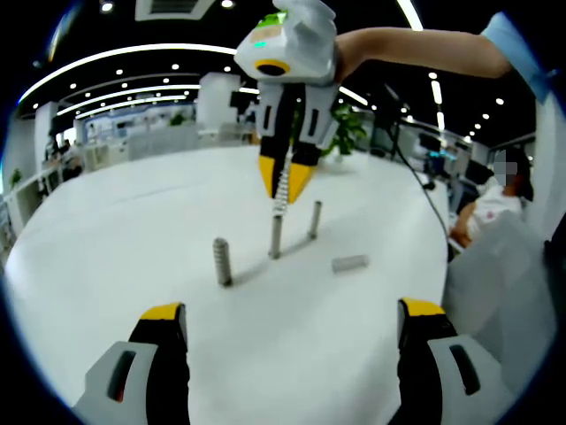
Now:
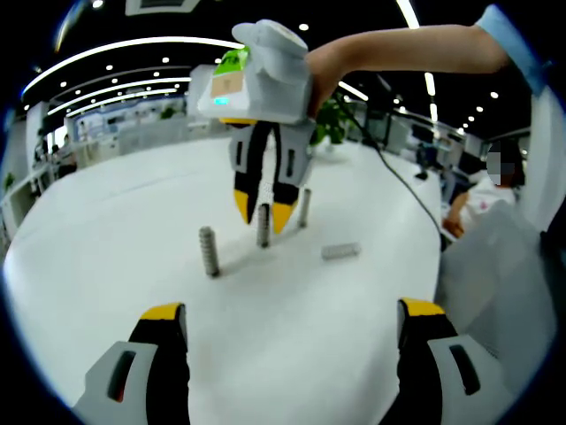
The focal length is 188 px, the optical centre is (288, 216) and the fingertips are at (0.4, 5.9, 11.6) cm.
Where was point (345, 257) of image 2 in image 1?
[354, 268]
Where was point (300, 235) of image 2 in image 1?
[310, 246]
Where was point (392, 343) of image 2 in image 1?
[392, 345]
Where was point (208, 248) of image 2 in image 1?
[221, 258]
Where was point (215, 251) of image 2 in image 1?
[228, 262]
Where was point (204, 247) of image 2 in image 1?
[218, 257]
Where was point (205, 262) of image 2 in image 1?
[218, 272]
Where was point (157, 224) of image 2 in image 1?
[169, 232]
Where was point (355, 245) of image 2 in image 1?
[364, 257]
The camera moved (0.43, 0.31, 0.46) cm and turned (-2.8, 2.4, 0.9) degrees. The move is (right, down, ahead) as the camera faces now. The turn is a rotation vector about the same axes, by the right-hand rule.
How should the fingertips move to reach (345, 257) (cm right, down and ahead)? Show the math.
Same point in image 1: (354, 268)
Lens distortion: small
Corrected for the turn = (354, 268) rotated by (2.8, -2.4, -0.9) degrees = (345, 257)
Shift in x = 345 - 345 = 0 px, too small to triangulate
Depth: about 23.5 cm
Right of the camera: about 7.4 cm
Down from the camera: about 5.3 cm
From the fingertips = (right, down, depth) - fingertips = (7.4, 5.3, 23.5) - (0.4, 5.9, 11.6) = (7.0, -0.6, 11.9) cm
Between the fingers? no
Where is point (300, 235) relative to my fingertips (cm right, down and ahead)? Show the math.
Same point in image 1: (310, 246)
Lens distortion: small
Corrected for the turn = (310, 246) rotated by (2.8, -2.4, -0.9) degrees = (302, 236)
Shift in x = 302 - 300 = 2 px, too small to triangulate
Depth: about 26.9 cm
Right of the camera = (x - centre x) * depth / focal length = (300 - 288) * 26.9 / 188 = 1.7 cm
Down from the camera = (y - centre y) * depth / focal length = (235 - 216) * 26.9 / 188 = 2.7 cm
From the fingertips = (right, down, depth) - fingertips = (1.7, 2.7, 26.9) - (0.4, 5.9, 11.6) = (1.3, -3.2, 15.3) cm
Between the fingers? no
